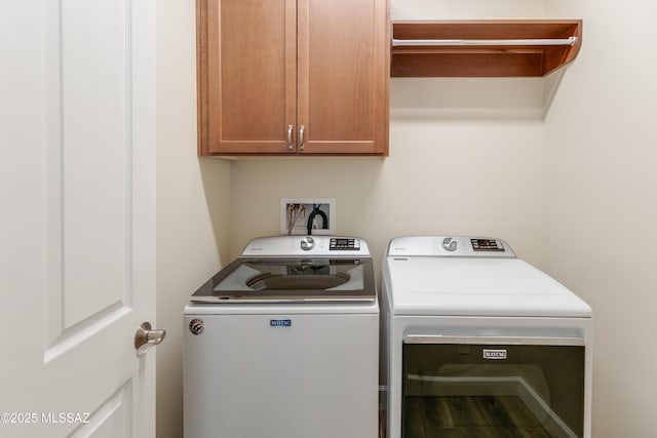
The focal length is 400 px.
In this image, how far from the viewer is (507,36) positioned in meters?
1.92

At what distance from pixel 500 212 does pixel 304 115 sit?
3.83ft

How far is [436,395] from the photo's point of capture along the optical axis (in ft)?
4.33

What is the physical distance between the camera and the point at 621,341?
1.48 m

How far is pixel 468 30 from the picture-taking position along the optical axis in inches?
74.5

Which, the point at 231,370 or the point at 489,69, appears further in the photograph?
the point at 489,69

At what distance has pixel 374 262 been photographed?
2.17 metres

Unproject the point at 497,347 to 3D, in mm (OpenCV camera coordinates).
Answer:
(541, 411, 1288)

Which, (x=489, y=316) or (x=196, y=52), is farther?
(x=196, y=52)

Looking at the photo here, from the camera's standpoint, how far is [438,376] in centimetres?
131

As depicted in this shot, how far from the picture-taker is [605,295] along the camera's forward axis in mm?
1589

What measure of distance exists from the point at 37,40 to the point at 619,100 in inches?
70.0

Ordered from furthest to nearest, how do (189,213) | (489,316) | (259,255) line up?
(259,255) → (189,213) → (489,316)

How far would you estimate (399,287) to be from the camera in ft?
4.71

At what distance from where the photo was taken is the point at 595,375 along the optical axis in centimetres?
165

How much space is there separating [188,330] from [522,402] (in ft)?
3.67

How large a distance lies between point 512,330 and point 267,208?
52.7 inches

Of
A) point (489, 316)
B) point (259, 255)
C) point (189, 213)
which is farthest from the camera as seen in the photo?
point (259, 255)

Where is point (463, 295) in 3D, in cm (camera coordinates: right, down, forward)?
(46, 26, 136)

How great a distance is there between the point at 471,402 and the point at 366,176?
120 centimetres

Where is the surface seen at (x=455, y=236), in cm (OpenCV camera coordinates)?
(64, 9, 204)

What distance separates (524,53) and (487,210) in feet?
2.68
